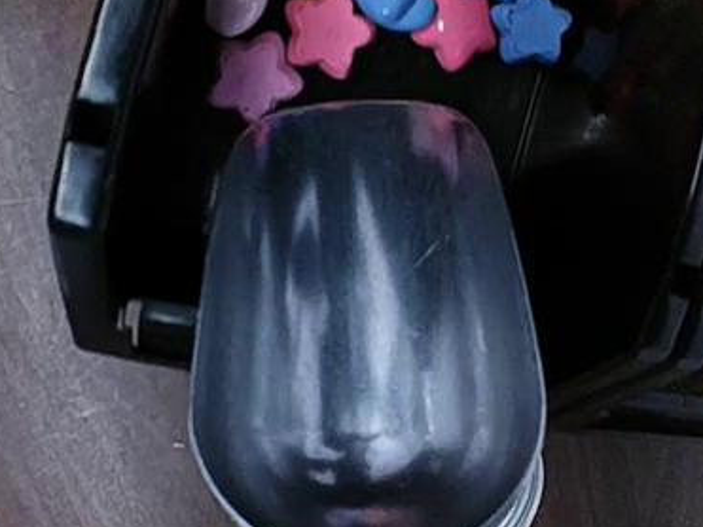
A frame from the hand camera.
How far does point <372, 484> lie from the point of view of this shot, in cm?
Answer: 8.9 centimetres.
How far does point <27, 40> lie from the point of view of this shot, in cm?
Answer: 18.3 centimetres.
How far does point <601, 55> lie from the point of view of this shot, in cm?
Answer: 15.1 centimetres.
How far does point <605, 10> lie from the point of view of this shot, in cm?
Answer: 15.1 centimetres.
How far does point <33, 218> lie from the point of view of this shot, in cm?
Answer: 19.3 centimetres.
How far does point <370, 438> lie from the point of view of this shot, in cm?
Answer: 9.0 centimetres.
